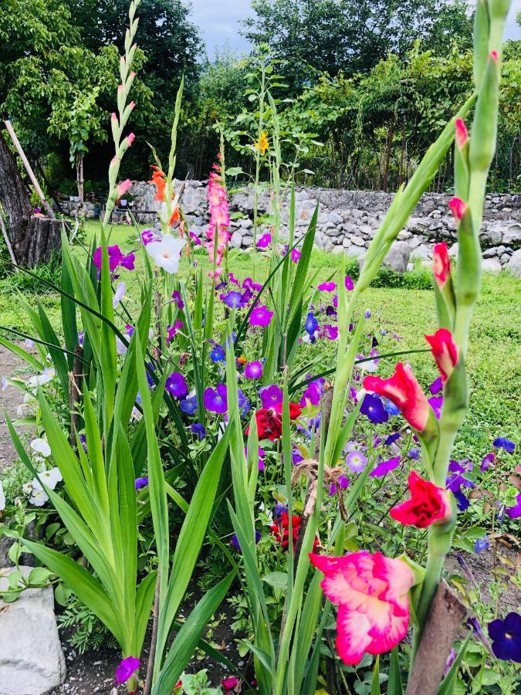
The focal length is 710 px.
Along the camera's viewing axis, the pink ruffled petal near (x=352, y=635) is 58.9 centimetres out.
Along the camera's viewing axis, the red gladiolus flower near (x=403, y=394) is 58.7 centimetres out.
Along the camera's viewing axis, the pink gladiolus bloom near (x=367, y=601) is 59.5 centimetres out.
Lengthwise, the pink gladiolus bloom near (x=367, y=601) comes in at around 8.6 centimetres.
